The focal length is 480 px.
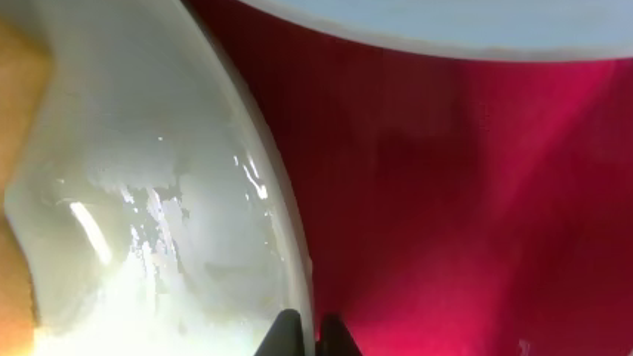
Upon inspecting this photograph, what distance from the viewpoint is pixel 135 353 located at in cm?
12.5

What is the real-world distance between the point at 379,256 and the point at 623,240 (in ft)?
0.142

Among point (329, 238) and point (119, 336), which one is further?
point (119, 336)

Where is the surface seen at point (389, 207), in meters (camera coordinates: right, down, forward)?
(0.014, 0.006, 0.095)

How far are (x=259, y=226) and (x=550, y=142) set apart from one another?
5.8 centimetres

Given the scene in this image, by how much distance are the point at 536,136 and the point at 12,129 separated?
0.370 ft

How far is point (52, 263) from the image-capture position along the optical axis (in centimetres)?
12.5

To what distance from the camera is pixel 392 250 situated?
9.8 centimetres

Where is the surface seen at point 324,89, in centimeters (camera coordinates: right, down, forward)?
(0.2, -1.7, 9.2)

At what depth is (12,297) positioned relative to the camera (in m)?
0.126

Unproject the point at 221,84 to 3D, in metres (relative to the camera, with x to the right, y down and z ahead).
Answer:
(-0.019, -0.019, 0.094)

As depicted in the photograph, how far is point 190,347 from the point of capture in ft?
0.386

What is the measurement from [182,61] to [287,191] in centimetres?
3.4

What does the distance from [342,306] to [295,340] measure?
1.02 inches

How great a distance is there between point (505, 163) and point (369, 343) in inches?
1.92

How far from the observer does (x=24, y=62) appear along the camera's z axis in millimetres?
103

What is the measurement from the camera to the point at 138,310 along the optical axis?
12.0cm

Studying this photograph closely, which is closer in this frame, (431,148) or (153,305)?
(431,148)

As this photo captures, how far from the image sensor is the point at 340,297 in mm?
104

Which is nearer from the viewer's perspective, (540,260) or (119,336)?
(540,260)

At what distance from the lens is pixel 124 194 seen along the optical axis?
0.362 feet
